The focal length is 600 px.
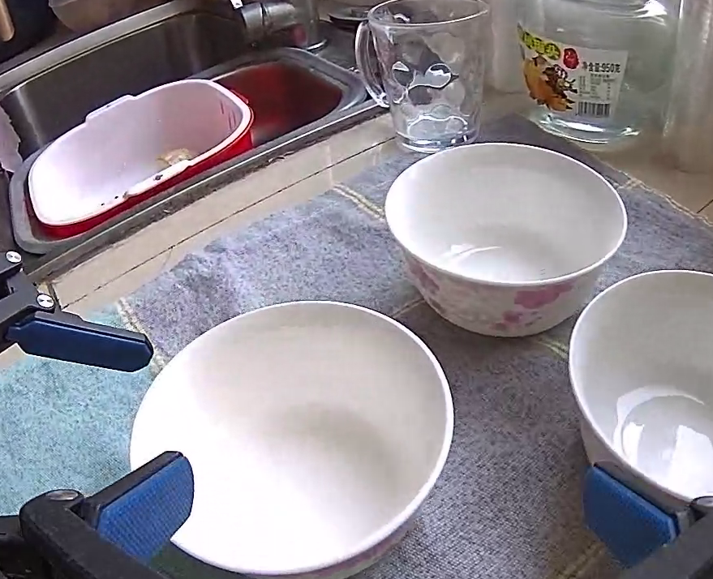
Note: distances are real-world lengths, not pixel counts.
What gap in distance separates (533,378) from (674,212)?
0.542 ft

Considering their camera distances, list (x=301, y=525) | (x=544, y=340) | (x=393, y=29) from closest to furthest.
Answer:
1. (x=301, y=525)
2. (x=544, y=340)
3. (x=393, y=29)

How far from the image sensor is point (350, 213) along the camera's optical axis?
0.361 meters

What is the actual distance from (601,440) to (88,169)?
539 millimetres

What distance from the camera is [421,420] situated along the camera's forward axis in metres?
0.205

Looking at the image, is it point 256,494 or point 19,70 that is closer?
point 256,494

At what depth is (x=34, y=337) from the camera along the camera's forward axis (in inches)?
7.88

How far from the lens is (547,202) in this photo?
0.302m

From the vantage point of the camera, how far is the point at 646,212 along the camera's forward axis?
1.098 feet

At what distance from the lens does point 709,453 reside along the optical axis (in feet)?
0.690

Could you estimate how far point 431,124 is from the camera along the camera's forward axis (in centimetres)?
39.7

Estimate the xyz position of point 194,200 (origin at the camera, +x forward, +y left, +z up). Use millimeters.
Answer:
(409, 113, 62)

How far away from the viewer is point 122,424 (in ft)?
0.884

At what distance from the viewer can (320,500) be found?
22.2 cm

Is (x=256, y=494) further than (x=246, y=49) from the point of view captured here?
No

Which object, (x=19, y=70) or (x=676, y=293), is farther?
(x=19, y=70)

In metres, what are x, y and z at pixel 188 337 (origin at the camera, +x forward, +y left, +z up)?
(0.306, 0.087, -0.024)

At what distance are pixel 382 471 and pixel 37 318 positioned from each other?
5.60 inches

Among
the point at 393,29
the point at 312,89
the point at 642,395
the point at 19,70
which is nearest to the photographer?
the point at 642,395

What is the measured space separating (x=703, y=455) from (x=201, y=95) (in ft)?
1.723

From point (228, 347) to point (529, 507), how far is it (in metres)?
0.133

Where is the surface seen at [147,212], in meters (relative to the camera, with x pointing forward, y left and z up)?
(0.395, 0.143, 0.054)

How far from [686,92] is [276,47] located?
0.434m
